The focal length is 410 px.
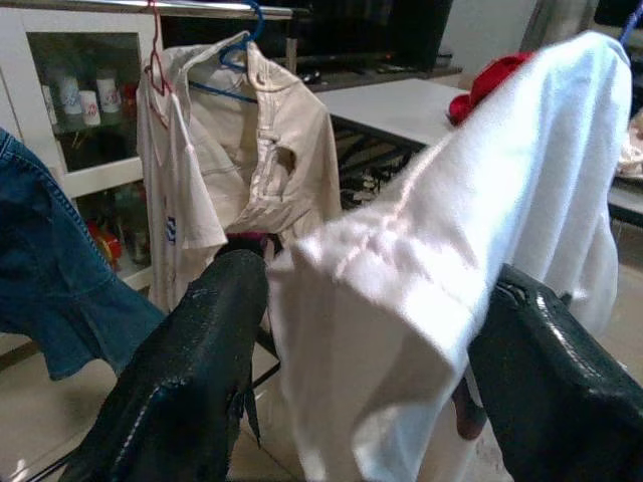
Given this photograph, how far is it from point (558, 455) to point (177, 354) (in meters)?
0.062

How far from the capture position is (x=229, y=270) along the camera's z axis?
0.087m

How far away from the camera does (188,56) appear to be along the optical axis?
2.250 ft

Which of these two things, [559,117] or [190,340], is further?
[559,117]

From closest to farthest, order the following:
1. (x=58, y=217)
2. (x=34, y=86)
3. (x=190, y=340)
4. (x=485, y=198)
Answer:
(x=190, y=340) → (x=485, y=198) → (x=58, y=217) → (x=34, y=86)

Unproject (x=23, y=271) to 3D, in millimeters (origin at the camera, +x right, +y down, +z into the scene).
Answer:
(-389, 43, 521)

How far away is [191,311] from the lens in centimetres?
7.3

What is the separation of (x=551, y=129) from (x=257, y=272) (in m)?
0.087

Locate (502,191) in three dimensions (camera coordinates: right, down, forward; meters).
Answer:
(0.040, -0.011, 0.092)

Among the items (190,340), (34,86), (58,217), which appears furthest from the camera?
(34,86)

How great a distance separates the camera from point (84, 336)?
0.557 m

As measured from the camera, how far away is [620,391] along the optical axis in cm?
5.9

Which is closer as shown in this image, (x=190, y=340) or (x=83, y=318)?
(x=190, y=340)

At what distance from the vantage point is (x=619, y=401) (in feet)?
0.189

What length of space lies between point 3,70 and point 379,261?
3.275ft

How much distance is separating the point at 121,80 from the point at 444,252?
1.133 m

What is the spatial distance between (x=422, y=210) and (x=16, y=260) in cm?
58.9

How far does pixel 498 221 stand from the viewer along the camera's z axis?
89 millimetres

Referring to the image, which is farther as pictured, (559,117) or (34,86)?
(34,86)

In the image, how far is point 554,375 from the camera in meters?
0.064

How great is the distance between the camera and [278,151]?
755 mm

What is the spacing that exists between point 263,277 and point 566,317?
2.41 inches

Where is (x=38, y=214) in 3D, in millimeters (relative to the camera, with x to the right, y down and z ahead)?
(-329, -27, 464)
